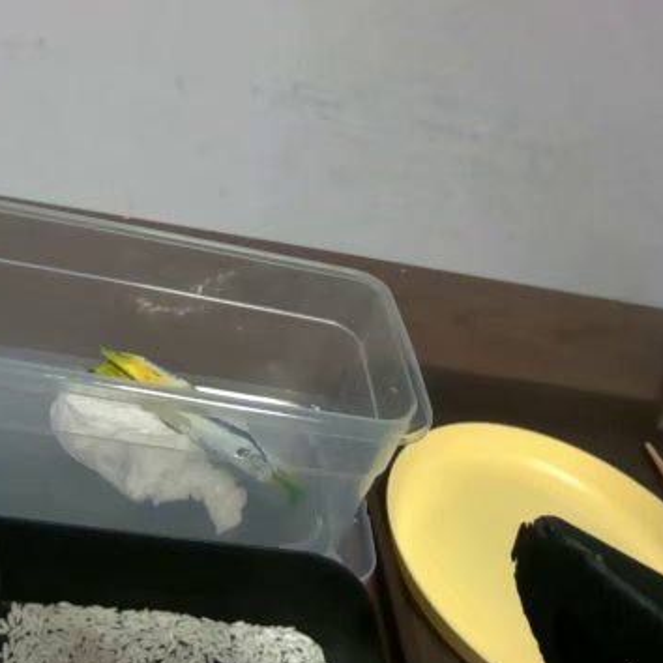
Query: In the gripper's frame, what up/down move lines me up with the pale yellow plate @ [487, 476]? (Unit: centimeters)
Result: down by 16.5
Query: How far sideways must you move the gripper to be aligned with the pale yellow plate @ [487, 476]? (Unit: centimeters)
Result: right by 14.2
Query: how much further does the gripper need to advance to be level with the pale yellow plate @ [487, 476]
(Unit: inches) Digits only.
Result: 8.8
